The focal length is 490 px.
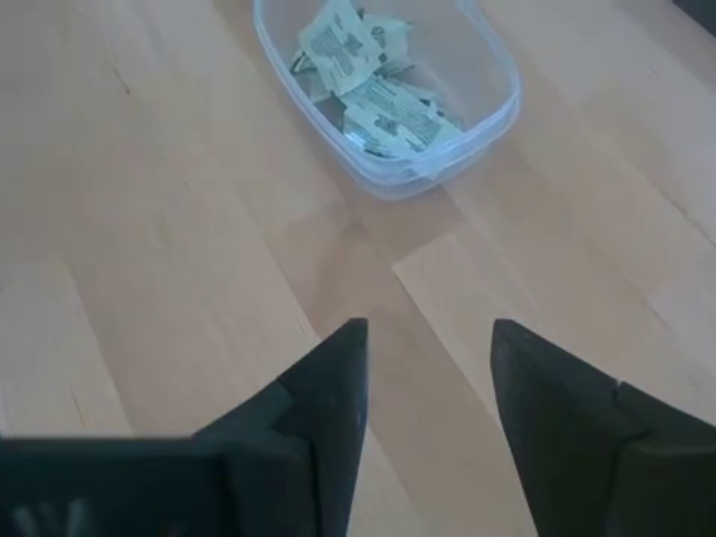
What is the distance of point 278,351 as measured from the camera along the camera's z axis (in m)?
0.23

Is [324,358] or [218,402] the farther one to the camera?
[218,402]

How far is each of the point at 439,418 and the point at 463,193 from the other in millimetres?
115

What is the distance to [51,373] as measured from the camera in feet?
0.77

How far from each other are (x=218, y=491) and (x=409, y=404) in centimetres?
18.6

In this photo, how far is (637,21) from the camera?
11.24 inches

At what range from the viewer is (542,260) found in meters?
0.23

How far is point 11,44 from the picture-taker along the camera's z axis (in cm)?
31.8

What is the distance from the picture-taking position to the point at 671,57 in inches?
10.75

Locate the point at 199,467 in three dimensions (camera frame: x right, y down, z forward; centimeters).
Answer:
(-1.1, 1.4, 3.5)

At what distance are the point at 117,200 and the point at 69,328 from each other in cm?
7.2

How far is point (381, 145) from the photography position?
0.25 metres

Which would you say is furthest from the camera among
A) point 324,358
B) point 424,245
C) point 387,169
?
point 424,245

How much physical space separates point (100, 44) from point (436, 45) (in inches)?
8.31

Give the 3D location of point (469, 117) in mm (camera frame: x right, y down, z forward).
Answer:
(62, -84, 265)

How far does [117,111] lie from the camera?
0.955ft

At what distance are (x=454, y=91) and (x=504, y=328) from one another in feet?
0.69

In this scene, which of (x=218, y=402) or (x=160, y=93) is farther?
(x=160, y=93)

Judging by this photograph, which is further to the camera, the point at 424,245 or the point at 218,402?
the point at 424,245

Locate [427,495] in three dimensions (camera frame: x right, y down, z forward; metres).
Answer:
(0.029, 0.094, 0.198)

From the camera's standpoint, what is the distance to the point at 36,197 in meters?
0.27

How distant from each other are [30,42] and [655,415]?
1.288 feet

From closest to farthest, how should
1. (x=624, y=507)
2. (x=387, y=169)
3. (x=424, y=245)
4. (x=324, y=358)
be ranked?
(x=624, y=507)
(x=324, y=358)
(x=387, y=169)
(x=424, y=245)
